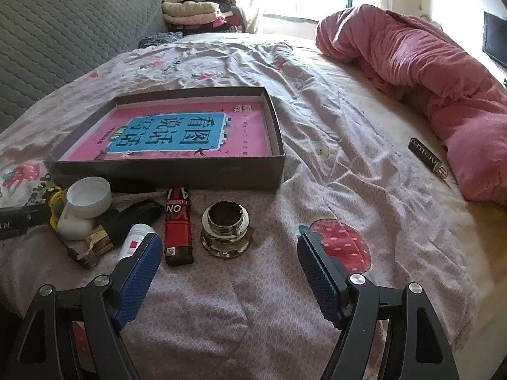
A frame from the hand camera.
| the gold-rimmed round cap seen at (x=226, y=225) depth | 15.8 centimeters |
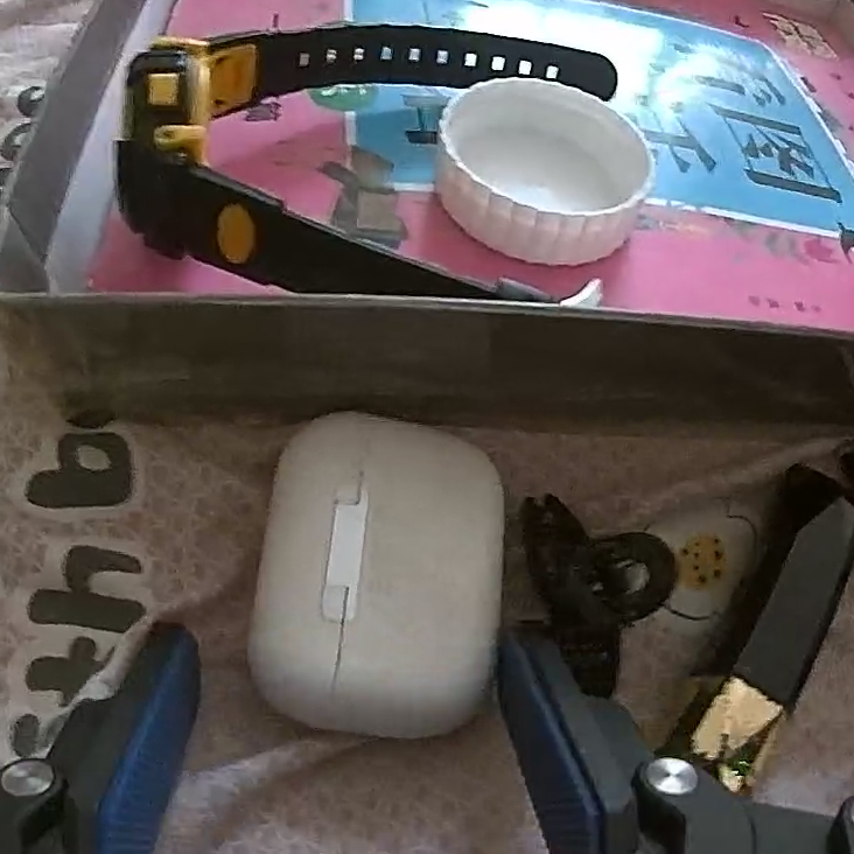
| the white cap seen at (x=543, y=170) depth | 15.2 centimeters |
